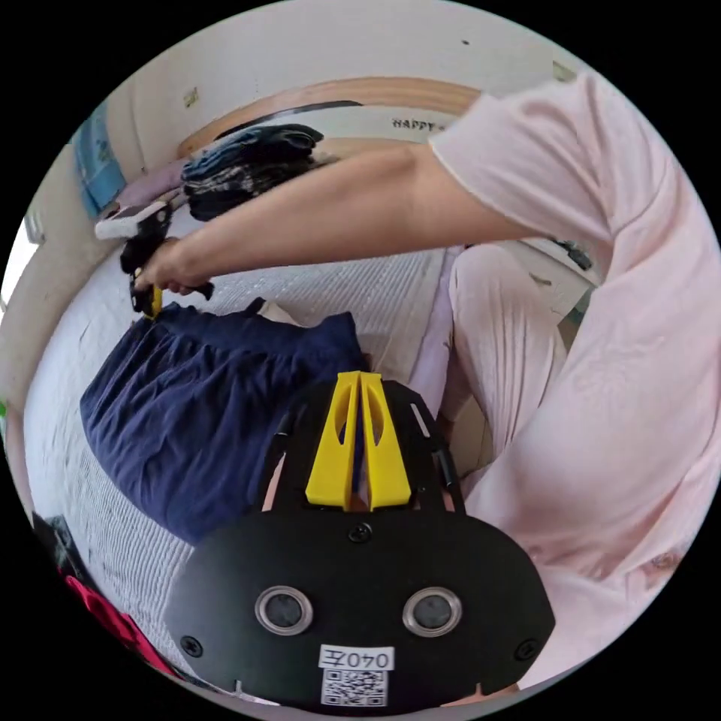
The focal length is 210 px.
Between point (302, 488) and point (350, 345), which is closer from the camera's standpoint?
point (302, 488)

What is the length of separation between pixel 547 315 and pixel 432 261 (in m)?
0.246

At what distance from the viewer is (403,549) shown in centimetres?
4.1

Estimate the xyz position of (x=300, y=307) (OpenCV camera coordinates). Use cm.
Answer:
(-9.9, -9.0, 30.7)

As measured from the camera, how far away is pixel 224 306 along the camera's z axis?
321 mm

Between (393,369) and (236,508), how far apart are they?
9.02 inches

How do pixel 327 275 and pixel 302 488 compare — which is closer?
pixel 302 488

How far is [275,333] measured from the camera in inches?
9.71

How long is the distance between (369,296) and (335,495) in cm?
30.9

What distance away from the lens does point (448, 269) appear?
38.9 centimetres

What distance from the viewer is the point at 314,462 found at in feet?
0.232

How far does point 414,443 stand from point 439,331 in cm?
26.7

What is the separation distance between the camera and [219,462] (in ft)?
0.536

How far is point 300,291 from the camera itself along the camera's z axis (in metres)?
0.326

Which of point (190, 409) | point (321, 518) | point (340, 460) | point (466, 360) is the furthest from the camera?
point (466, 360)

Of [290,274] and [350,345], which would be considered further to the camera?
[290,274]

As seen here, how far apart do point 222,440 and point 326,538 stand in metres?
0.190

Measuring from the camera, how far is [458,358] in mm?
366

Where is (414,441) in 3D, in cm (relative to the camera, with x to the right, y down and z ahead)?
(2.0, 3.0, 8.0)

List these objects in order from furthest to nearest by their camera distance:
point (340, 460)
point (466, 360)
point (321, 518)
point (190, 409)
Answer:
point (466, 360) > point (190, 409) > point (340, 460) > point (321, 518)

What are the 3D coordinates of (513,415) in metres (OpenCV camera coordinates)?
(0.229, 0.076, 0.274)

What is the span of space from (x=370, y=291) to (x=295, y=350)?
170 mm

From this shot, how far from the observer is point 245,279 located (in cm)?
35.9
